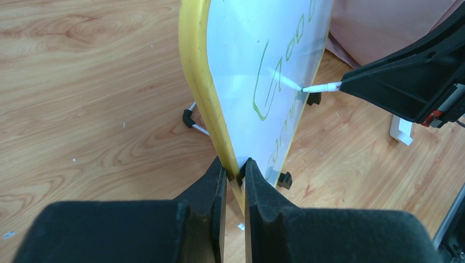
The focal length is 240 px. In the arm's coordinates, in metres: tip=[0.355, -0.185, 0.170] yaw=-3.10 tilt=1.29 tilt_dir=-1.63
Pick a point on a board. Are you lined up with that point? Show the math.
Board: at (252, 42)
Going straight down, the gripper lands at: (235, 163)
Error right in the picture ≈ -0.015 m (measured in the arm's xy plane; from this camera angle, the point appears right of the landing spot)
Error up in the picture ≈ 0.034 m
Picture right, in the arm's axes = (cos(yaw), sin(yaw)) = (cos(-3.10), sin(-3.10)) = (-0.999, -0.042)
Picture up, in the arm's axes = (-sin(yaw), cos(yaw)) = (0.042, -0.999)
Move = error right × picture right + error up × picture up = -0.015 × (-0.999, -0.042) + 0.034 × (0.042, -0.999) = (0.016, -0.033) m
Target = tip + move = (0.355, -0.185) + (0.016, -0.033) = (0.371, -0.218) m
Distance to move = √(0.016² + (-0.033)²) = 0.037 m
Lined up (within 0.02 m)? 0.037 ≥ 0.02, so no
